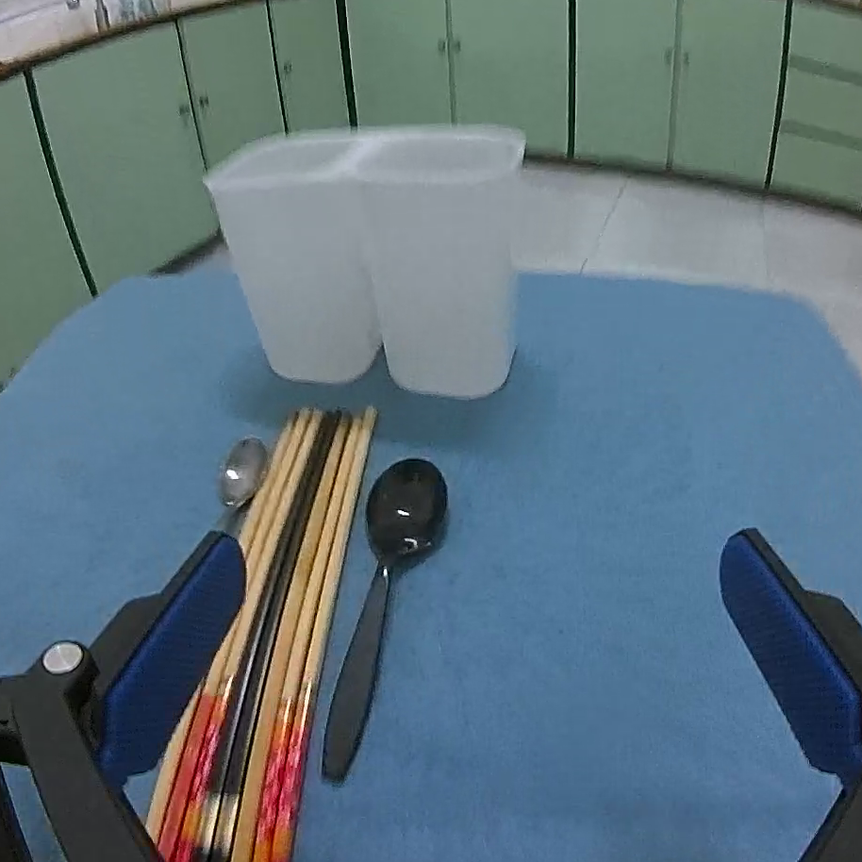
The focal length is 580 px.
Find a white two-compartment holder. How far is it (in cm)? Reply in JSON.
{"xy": [379, 271], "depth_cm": 25.4}
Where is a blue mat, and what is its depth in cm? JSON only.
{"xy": [577, 704], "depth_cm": 17.8}
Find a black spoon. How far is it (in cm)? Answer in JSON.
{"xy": [403, 506], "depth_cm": 23.8}
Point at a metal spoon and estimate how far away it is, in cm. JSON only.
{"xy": [242, 471], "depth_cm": 26.2}
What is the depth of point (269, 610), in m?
0.209
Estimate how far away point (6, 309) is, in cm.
104.3
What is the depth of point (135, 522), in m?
0.243
